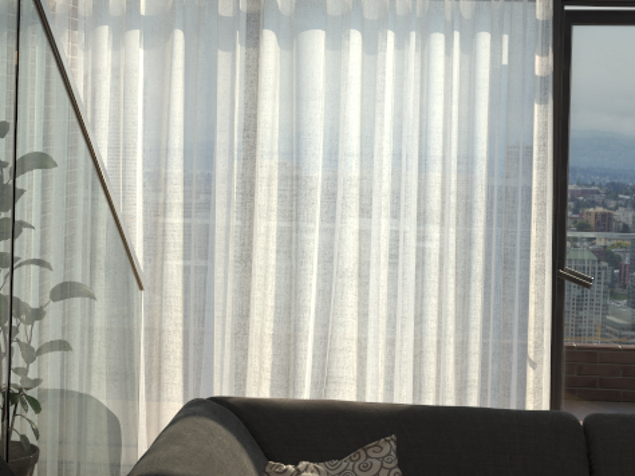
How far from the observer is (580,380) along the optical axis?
4.99 m

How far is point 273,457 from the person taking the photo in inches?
117

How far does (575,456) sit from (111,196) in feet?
4.20

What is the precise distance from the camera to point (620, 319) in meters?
4.92

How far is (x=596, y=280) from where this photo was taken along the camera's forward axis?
493 centimetres

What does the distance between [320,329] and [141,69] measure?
120 centimetres

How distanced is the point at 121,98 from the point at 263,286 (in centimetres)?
91

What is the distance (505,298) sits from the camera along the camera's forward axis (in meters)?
4.50

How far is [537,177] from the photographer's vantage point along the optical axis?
444 centimetres

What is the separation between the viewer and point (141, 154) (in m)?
4.54

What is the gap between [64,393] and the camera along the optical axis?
245 centimetres

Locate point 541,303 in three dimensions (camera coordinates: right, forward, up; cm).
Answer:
(84, 448, -24)

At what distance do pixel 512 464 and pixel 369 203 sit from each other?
1.71 m

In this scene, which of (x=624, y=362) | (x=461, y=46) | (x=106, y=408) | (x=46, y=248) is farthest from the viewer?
(x=624, y=362)

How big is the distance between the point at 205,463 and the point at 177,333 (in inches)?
84.8

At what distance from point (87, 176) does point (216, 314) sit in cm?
208

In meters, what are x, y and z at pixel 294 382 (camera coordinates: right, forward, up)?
(-0.09, 4.68, -0.56)

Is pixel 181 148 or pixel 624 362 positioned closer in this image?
pixel 181 148

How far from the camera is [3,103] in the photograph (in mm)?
1980

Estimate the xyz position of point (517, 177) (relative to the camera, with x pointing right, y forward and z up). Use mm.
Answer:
(749, 4440, 227)

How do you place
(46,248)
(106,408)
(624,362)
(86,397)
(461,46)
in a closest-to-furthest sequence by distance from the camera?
(46,248), (86,397), (106,408), (461,46), (624,362)

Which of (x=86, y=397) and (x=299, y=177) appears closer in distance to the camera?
(x=86, y=397)

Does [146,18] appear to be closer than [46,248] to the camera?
No
